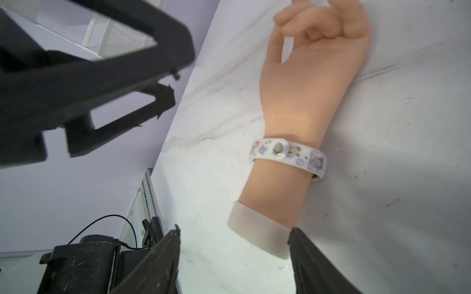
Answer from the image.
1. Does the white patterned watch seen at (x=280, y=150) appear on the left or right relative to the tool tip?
The answer is right.
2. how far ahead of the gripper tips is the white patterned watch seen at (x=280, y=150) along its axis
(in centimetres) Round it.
About 4 centimetres along the axis.
